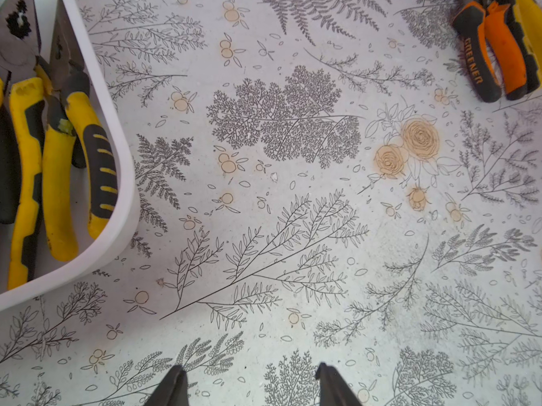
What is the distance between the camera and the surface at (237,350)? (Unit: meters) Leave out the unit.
0.171
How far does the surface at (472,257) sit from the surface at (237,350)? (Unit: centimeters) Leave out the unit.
20.0
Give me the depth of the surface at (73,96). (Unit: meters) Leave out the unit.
0.153
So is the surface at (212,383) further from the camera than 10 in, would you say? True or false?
false
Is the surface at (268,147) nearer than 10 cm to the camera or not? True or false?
false
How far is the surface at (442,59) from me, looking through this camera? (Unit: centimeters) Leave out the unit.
27.1
